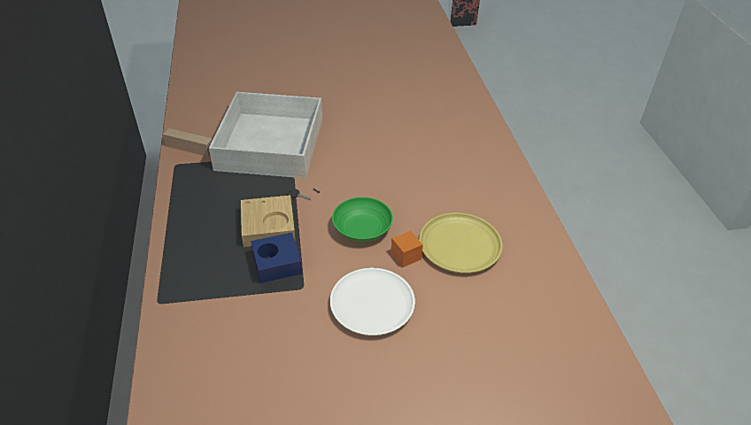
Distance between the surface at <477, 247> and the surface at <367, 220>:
225 millimeters
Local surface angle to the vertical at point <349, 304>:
90 degrees
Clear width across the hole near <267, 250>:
38 millimeters
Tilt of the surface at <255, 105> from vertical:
0 degrees
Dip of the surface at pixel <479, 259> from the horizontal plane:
1 degree
